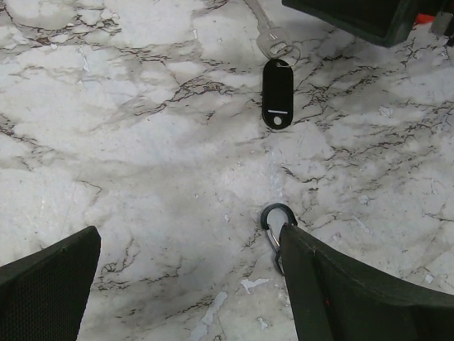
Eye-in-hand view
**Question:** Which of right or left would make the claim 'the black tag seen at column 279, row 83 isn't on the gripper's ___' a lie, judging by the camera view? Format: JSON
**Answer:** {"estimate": "right"}

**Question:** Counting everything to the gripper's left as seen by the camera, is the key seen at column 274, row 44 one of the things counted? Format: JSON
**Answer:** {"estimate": "no"}

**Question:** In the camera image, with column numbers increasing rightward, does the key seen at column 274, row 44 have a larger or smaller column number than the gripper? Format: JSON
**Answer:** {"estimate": "larger"}

